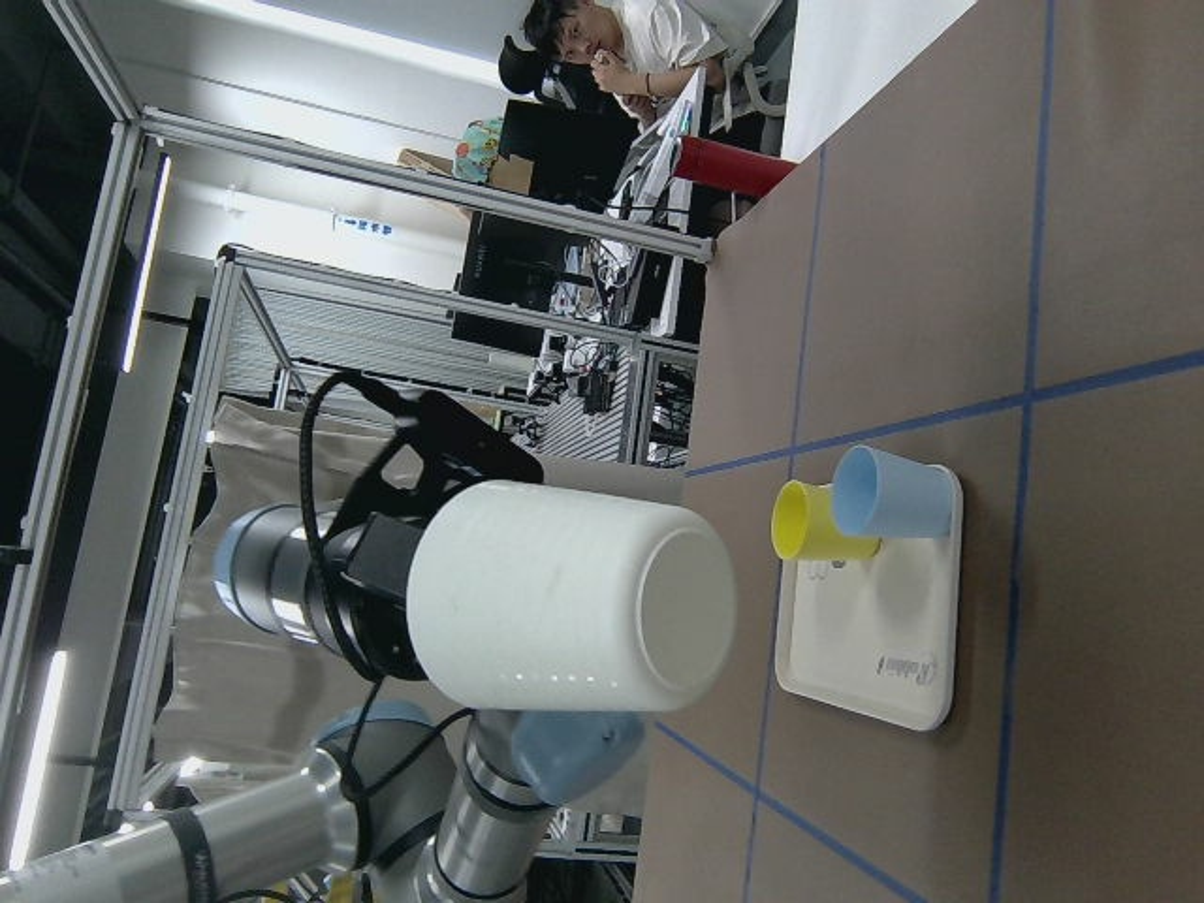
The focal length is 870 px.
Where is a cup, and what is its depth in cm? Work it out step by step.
Position in the image: (804, 531)
Edges: (825, 486), (825, 559)
Apparent size = 559 - 486 = 73 px
Physical size ≈ 6.9 cm
Distance = focal length · physical size / apparent size = 870 · 6.9 / 73 = 82.2 cm
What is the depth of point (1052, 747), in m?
0.583
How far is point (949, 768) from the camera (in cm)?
68.1
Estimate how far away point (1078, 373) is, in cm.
61.5
